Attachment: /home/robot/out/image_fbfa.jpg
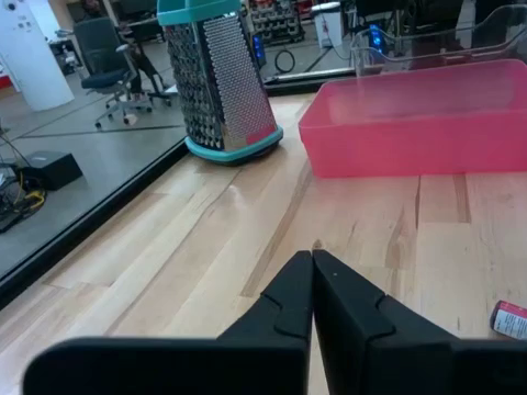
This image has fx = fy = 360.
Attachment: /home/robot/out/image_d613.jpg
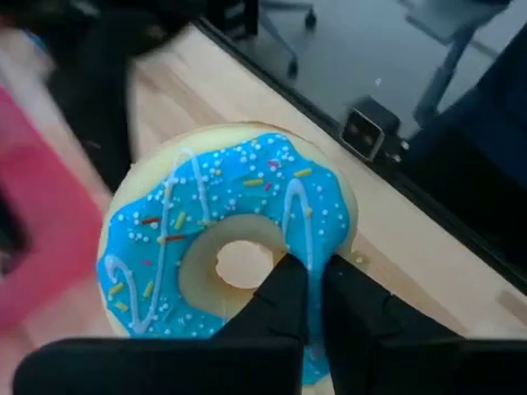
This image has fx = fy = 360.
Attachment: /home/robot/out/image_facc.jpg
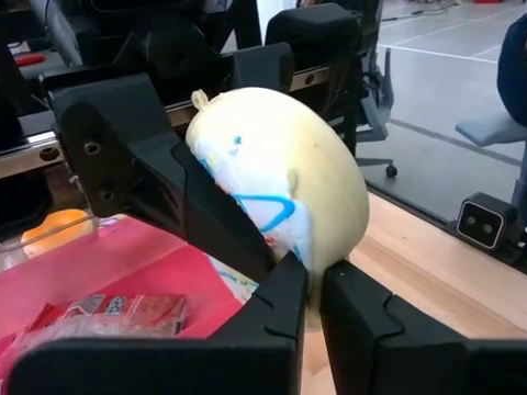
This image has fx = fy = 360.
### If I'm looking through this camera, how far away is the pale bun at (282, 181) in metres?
0.089

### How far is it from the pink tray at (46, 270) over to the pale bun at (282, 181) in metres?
0.367

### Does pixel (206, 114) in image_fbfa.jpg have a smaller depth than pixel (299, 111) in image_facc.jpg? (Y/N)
N

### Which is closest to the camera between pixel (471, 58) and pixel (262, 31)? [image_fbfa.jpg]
pixel (471, 58)

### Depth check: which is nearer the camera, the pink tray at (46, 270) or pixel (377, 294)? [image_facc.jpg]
pixel (377, 294)

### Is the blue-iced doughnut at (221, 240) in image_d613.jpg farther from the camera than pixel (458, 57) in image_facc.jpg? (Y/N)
N

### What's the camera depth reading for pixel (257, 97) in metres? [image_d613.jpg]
0.403

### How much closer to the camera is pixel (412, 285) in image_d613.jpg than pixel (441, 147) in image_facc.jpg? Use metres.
1.873

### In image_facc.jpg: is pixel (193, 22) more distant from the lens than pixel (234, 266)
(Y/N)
Y

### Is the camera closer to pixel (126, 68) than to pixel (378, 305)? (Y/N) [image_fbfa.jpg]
N

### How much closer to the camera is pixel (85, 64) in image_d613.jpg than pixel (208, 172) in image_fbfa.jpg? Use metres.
0.363

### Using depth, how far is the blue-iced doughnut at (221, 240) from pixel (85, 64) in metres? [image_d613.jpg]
0.092

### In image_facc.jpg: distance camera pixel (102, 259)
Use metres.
0.397

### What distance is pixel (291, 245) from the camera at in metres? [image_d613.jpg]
0.096

